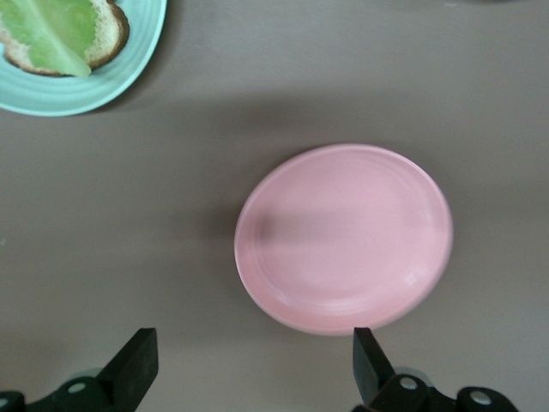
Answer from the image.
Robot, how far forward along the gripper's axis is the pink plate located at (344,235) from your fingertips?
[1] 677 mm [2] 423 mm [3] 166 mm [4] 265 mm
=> [3] 166 mm
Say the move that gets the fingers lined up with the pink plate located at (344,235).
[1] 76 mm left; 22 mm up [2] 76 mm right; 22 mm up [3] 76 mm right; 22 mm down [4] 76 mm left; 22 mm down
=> [2] 76 mm right; 22 mm up
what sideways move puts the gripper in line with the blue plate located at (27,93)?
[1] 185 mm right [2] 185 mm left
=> [2] 185 mm left
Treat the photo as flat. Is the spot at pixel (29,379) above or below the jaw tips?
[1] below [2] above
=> [1] below
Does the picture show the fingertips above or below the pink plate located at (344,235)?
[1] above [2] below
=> [2] below
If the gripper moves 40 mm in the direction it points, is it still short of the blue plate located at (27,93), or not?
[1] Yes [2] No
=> [1] Yes
